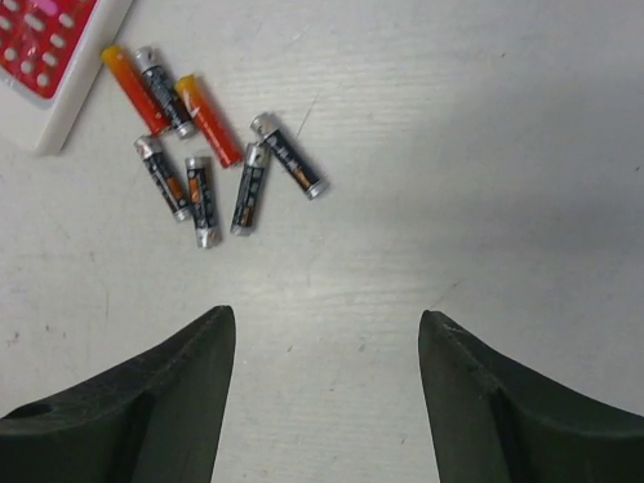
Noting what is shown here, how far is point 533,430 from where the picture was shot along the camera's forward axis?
0.064 meters

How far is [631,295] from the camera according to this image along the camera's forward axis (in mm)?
206

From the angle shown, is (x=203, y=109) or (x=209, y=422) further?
(x=203, y=109)

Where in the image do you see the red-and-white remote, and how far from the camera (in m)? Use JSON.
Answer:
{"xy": [48, 18], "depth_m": 0.225}

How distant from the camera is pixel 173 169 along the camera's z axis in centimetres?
24.2

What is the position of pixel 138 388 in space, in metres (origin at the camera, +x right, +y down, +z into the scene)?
(-0.031, 0.025, 0.086)

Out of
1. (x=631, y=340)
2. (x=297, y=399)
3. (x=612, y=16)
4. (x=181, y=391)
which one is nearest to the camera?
(x=181, y=391)

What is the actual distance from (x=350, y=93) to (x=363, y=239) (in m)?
0.064

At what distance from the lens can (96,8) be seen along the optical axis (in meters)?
0.218

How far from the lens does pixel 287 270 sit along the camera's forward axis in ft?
0.797

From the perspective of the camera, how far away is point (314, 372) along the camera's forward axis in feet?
0.827

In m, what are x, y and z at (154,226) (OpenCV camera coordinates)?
(-0.084, -0.007, 0.255)

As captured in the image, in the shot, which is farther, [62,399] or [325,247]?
[325,247]

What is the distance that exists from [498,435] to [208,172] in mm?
192

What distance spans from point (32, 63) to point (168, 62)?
0.199 feet

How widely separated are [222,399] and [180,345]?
3.2 cm

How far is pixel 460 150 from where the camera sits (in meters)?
0.211

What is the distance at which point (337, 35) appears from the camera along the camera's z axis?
213mm
